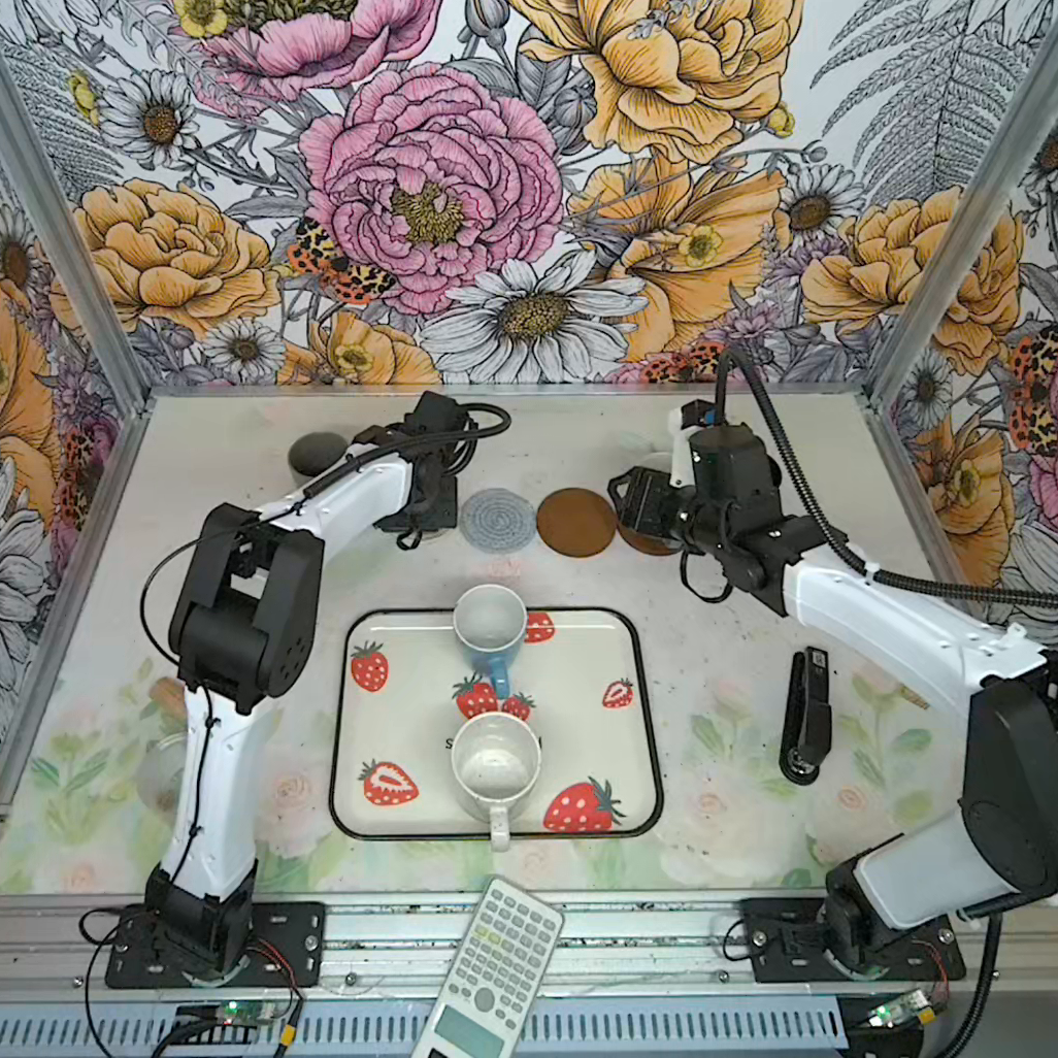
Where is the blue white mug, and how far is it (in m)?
(491, 619), 0.928 m
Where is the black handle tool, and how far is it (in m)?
(806, 736), 0.835 m
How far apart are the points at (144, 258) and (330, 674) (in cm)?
63.4
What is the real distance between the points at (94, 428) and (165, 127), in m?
0.46
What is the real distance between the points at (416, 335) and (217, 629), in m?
0.72
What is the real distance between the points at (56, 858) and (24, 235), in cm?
73.4
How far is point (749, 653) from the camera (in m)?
0.96
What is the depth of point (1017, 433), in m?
0.98
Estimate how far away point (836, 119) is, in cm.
96.1
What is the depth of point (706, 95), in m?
0.94
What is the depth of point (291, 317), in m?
1.19
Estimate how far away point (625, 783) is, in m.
0.84
